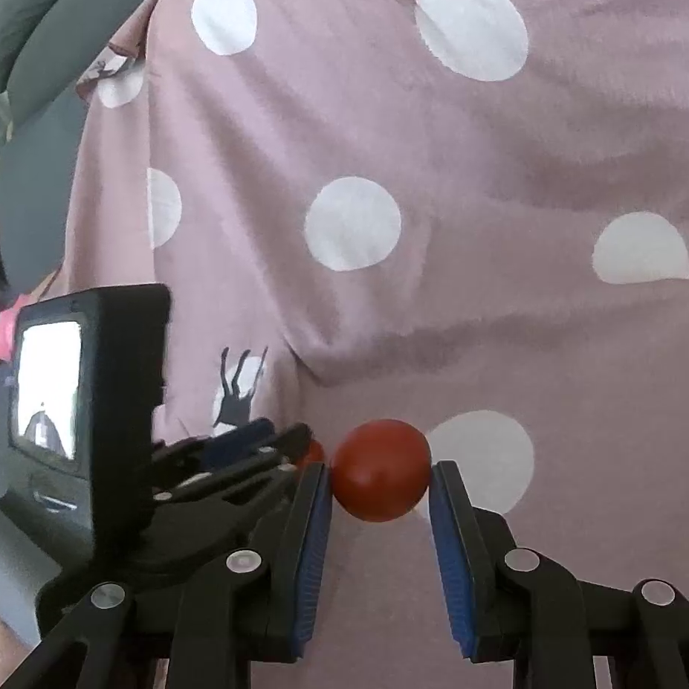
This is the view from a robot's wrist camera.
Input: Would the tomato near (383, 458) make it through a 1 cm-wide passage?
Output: no
